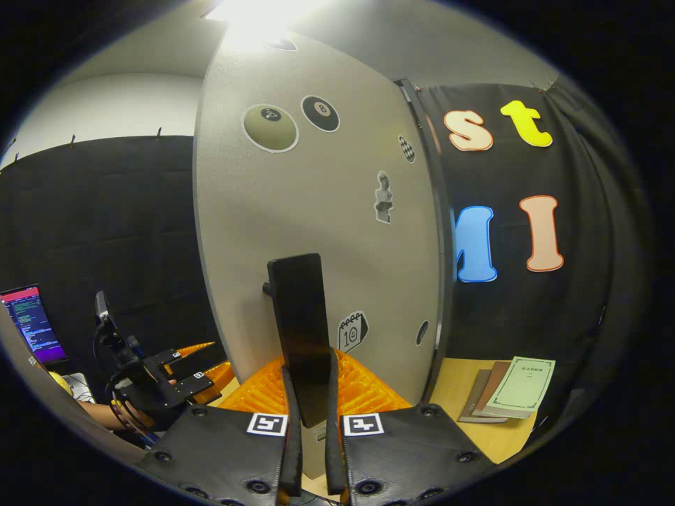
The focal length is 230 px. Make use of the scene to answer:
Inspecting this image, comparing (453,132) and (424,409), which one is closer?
(424,409)

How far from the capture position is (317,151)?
0.158 metres

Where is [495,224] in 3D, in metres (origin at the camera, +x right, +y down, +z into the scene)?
(0.578, -0.119, 0.666)

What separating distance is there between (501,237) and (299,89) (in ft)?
2.688

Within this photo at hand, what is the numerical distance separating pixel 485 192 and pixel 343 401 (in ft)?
2.827

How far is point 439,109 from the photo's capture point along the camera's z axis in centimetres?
64.2

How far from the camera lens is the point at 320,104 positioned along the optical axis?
16.1 cm

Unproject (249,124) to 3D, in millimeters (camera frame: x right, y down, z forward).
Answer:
(-56, -100, 120)

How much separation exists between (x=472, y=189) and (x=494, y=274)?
357 mm

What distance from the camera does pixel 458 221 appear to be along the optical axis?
722 mm

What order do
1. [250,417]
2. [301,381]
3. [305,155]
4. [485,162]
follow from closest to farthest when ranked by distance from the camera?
1. [250,417]
2. [301,381]
3. [305,155]
4. [485,162]

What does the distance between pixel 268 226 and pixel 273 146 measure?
0.065 meters

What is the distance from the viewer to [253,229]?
4.94 inches

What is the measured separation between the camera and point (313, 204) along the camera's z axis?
15.5cm

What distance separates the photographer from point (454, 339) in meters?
0.771

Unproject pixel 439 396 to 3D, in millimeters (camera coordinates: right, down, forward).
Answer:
(328, 484, 501)

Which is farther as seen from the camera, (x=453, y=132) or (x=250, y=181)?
(x=453, y=132)

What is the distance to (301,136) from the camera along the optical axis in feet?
0.486

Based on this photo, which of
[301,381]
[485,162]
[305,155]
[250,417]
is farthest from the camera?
[485,162]

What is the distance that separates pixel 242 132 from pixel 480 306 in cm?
91.3

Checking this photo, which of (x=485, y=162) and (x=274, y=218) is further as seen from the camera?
(x=485, y=162)

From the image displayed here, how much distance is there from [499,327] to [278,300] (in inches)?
36.38

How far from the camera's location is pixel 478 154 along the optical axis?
0.642 m
